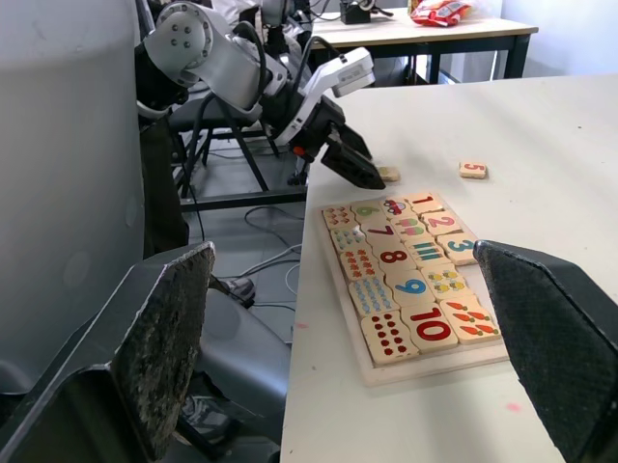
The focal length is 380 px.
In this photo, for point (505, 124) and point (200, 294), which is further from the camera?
point (505, 124)

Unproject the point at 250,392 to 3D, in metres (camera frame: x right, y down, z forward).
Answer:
(-0.069, 0.189, 0.433)

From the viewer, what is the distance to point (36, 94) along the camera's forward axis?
0.16 meters

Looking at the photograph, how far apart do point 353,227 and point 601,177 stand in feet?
0.88

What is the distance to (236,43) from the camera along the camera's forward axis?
0.34 meters

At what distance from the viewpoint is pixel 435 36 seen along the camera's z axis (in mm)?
1151

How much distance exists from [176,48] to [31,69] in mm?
202

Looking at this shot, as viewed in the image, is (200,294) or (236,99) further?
(236,99)

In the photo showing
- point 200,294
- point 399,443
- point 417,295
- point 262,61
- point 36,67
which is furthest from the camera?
point 262,61

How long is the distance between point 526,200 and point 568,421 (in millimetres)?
341

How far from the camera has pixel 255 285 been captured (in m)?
1.35

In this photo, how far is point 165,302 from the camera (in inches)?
2.78

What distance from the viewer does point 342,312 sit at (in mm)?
265

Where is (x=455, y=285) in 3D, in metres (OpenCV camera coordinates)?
(0.105, 0.040, 0.268)

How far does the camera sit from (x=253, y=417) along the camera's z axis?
0.46 metres

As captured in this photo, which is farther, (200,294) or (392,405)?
(392,405)

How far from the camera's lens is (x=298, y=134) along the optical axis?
392mm

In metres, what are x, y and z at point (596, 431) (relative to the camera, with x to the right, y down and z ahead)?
(0.048, 0.034, 0.061)

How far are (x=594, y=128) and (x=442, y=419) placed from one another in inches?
18.81

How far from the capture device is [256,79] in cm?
35.6

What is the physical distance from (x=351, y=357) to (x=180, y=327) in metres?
0.18

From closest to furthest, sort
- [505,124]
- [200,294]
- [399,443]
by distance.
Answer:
[200,294], [399,443], [505,124]

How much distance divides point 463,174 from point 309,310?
0.25 meters
